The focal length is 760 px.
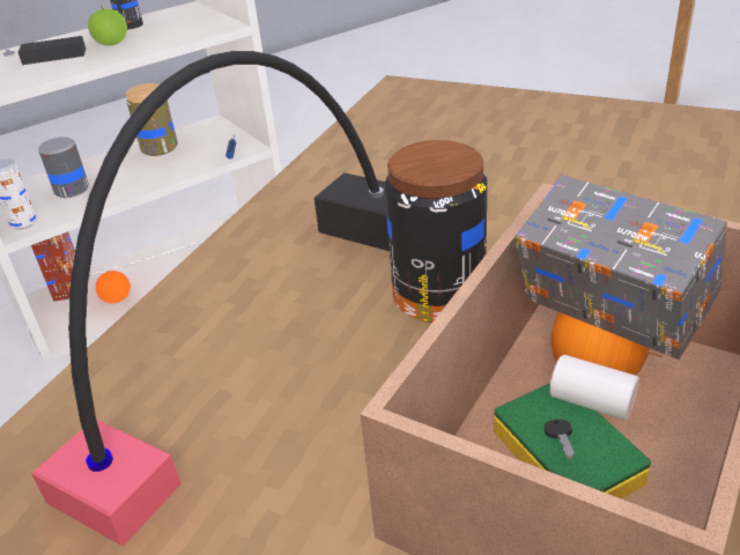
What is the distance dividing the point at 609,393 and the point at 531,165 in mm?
448

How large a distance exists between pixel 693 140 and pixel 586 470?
585mm

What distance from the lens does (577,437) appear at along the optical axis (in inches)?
21.04

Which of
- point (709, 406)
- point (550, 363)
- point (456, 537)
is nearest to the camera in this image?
point (456, 537)

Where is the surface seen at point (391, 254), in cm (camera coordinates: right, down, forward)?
(1.9, -2.0, 68.0)

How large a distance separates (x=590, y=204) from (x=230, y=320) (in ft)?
1.162

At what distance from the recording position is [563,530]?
405 millimetres

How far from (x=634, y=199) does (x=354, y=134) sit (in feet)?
1.002

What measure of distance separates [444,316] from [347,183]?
0.344 meters

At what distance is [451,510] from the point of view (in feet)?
1.474

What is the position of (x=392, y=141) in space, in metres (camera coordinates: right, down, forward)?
(0.030, -0.180, 1.002)

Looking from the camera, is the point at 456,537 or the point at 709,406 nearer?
the point at 456,537

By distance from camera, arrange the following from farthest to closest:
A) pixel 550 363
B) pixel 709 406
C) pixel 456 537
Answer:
pixel 550 363 → pixel 709 406 → pixel 456 537

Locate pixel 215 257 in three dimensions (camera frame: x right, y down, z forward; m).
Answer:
(-0.165, -0.022, 0.809)

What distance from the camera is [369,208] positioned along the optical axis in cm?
77.5

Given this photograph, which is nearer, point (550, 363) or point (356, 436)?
point (356, 436)

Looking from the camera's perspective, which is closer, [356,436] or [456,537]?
[456,537]

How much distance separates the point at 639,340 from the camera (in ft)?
1.748

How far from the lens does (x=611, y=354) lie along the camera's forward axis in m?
0.558

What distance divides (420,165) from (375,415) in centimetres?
26.0

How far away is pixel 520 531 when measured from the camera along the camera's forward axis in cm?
42.5

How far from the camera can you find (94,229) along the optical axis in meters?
0.477

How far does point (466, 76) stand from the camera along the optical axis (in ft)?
9.086
